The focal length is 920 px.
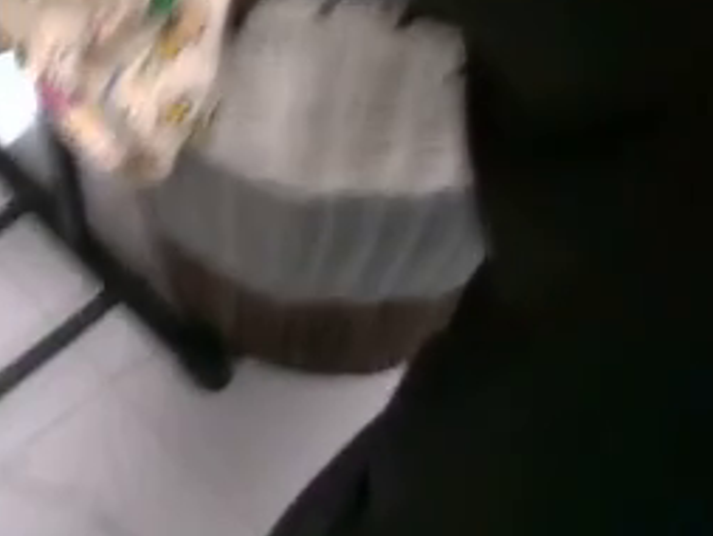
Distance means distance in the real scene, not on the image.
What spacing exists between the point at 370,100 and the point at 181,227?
237 millimetres

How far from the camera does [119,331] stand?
888 mm

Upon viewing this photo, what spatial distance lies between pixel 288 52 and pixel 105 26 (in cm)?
10.1

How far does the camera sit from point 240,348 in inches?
34.30

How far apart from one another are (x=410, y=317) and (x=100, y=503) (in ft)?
1.061

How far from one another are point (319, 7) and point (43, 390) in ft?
1.690

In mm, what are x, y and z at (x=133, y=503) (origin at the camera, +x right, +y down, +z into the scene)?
(-203, 214, 801)

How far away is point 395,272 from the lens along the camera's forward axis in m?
0.725

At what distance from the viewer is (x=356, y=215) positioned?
2.112 feet

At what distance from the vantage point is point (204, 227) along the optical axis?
69.5 centimetres

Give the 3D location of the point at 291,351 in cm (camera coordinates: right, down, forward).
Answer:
(-6.3, 7.8, 84.6)

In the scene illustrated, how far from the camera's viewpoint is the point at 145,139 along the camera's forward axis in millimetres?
520

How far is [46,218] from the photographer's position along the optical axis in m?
0.923

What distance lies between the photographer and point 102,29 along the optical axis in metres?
0.465

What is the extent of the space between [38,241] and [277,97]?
0.484m

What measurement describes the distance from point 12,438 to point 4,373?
0.067 m

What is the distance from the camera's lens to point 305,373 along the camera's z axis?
2.942 ft

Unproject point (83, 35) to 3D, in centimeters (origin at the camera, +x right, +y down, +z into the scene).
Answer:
(-14.3, -12.0, 47.0)
